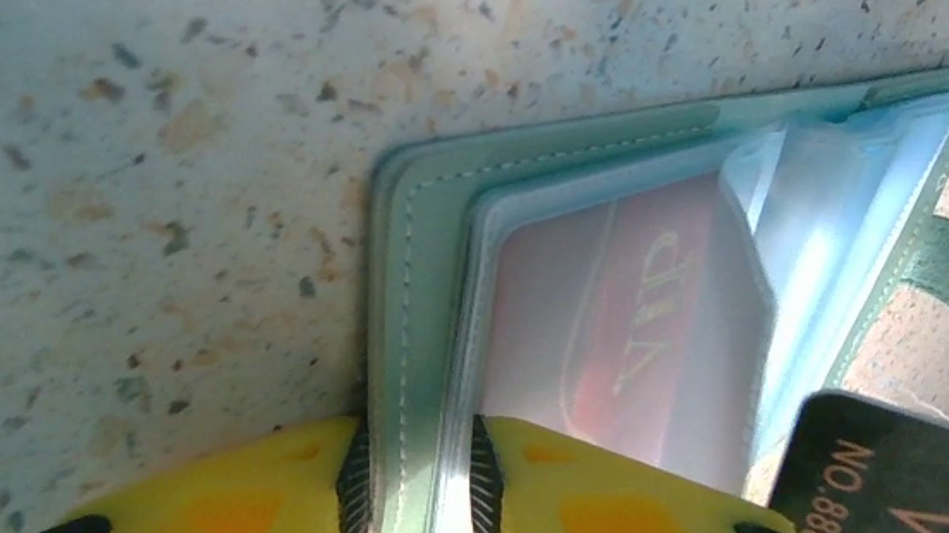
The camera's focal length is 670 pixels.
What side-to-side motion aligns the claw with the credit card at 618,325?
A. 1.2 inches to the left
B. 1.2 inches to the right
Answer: B
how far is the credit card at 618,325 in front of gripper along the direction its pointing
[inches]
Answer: 0.7 inches
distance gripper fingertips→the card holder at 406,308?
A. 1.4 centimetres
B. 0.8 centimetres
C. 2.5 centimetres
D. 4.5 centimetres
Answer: C
